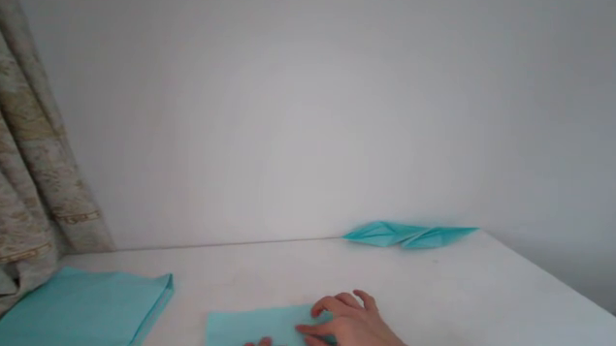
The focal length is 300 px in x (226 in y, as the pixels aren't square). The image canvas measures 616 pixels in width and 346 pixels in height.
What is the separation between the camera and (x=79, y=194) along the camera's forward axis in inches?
18.61

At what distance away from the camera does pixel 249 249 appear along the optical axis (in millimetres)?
576

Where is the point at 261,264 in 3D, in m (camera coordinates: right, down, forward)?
(-0.085, 0.225, 0.522)

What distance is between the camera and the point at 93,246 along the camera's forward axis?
53.7cm

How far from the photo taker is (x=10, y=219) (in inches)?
13.54

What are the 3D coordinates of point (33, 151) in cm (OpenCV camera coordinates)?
(-38.7, -4.0, 40.3)

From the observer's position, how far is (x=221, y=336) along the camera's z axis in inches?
13.75

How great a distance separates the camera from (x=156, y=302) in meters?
0.402

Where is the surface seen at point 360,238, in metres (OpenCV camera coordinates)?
(0.110, 0.185, 0.626)

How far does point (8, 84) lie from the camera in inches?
13.79

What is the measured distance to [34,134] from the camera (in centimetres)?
39.5

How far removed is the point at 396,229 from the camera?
0.637m
